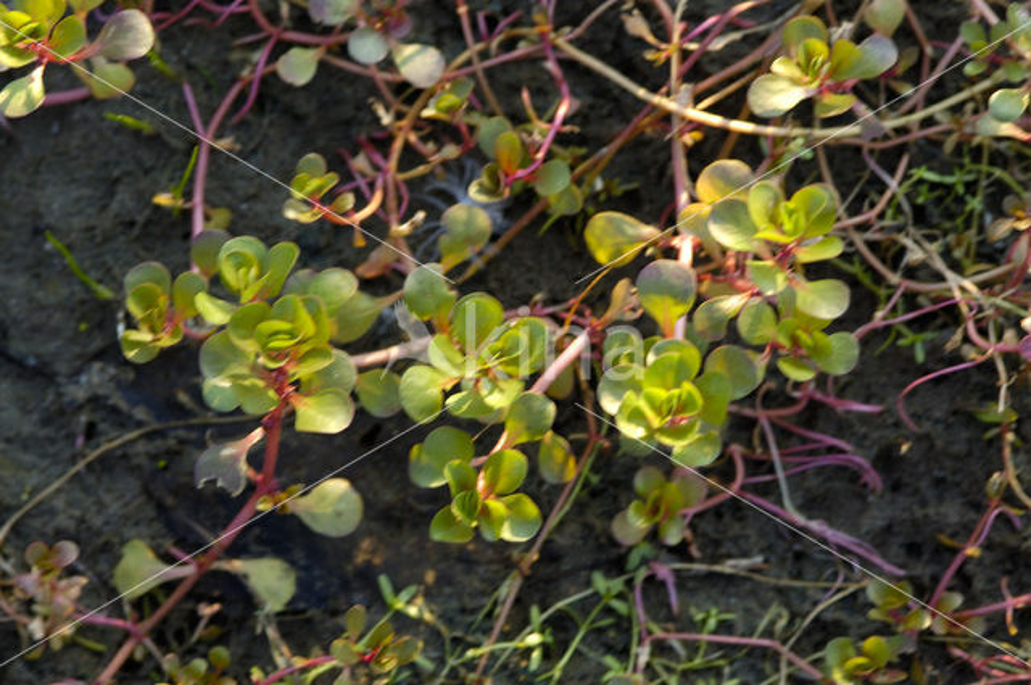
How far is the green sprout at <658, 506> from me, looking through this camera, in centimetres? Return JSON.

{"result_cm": 34.8}

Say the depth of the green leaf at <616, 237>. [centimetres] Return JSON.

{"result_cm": 33.9}

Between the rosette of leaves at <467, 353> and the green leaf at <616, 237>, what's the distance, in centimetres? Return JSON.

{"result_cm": 4.2}

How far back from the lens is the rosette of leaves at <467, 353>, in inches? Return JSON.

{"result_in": 12.5}

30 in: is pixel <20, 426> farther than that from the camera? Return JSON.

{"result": false}

